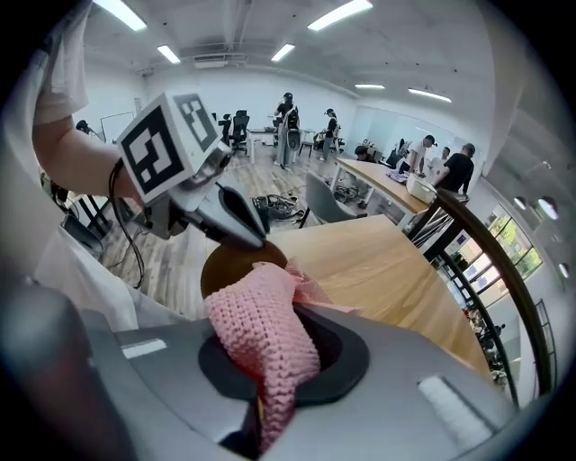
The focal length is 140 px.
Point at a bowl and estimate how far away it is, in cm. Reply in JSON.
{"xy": [226, 266], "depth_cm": 18.4}
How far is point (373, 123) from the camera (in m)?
3.746
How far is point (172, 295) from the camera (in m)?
0.915
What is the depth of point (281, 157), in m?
3.038
